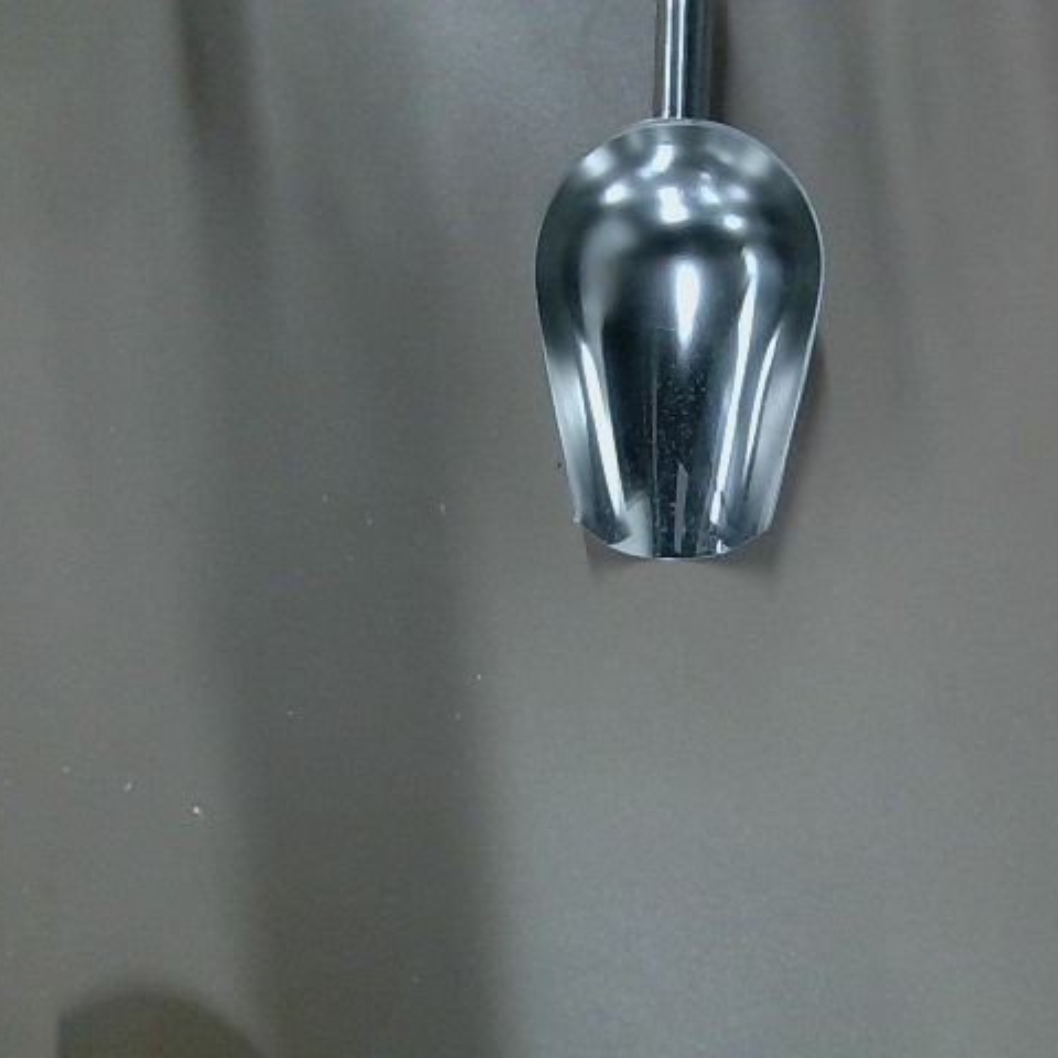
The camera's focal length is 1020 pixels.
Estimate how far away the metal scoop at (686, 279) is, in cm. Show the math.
Actual size ≈ 9.5 cm
Edge pixels: (536, 279), (823, 279)
Apparent size = 823 - 536 = 287 px
Distance from the camera = focal length · actual size / apparent size = 1020 · 9.5 / 287 = 33.8 cm
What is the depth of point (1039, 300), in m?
0.375
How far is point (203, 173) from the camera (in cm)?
37.7
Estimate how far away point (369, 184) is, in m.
0.377
